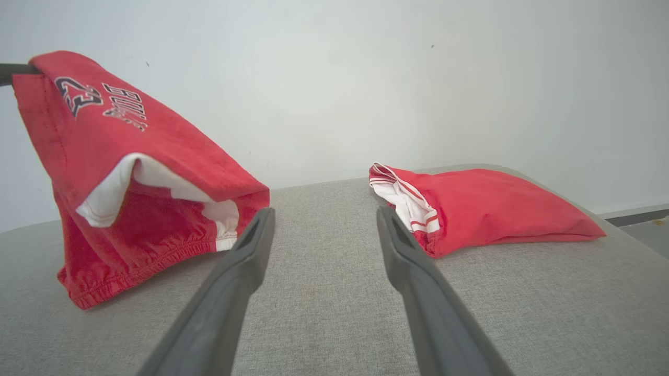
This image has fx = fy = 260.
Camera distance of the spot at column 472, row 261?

24.5 cm

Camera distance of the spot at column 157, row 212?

24.4 cm

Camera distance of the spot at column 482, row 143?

59.2 cm

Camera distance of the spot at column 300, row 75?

51.9 cm

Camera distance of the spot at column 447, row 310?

6.6 cm

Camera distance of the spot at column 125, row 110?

20.0 cm

